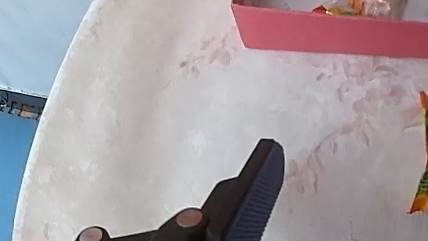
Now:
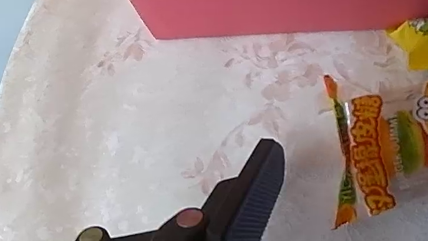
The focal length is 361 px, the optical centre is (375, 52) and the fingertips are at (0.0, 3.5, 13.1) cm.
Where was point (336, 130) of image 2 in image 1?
[424, 135]
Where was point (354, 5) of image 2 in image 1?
out of view
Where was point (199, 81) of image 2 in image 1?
[291, 91]
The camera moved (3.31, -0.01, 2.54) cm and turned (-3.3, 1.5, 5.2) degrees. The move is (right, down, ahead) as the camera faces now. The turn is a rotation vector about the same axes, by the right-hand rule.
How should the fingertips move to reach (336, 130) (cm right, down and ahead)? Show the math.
Same point in image 1: (424, 135)
Lens distortion: small
Without the rotation = (424, 135) rotated by (3.3, -1.5, -5.2) degrees = (420, 109)
Parallax in x = 420 − 336 = 84 px
Pixels from centre = 420 − 375 = 45 px
Depth = (focal length × move right − pixels from centre × move ahead) ÷ parallax = (361 × 3.31 − 45 × 2.54) ÷ 84 = (1194.91 − 114.3) ÷ 84 = 1080.61 ÷ 84 = 12.9 cm
Right of the camera = (x − centre x) × depth ÷ focal length = (336 − 375) × 12.9 ÷ 361 = -1.4 cm
Down from the camera = (y − centre y) × depth ÷ focal length = (130 − 52) × 12.9 ÷ 361 = 2.8 cm
Offset = (right, down, depth) − fingertips = (-1.4, 2.8, 12.9) − (0.0, 3.5, 13.1) = (-1.4, -0.7, -0.2) cm
Is that point where the fingertips would close? yes
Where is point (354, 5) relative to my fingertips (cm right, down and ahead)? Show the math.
Same point in image 1: out of view, so can't triangulate
Estimated depth ≈ 14.0 cm
Right of the camera = (x − centre x) × depth ÷ focal length = (354 − 375) × 14.0 ÷ 361 = -0.8 cm
Down from the camera = (y − centre y) × depth ÷ focal length = (5 − 52) × 14.0 ÷ 361 = -1.8 cm
Offset = (right, down, depth) − fingertips = (-0.8, -1.8, 14.0) − (0.0, 3.5, 13.1) = (-0.8, -5.3, 0.9) cm
Is that point where the fingertips would close? no
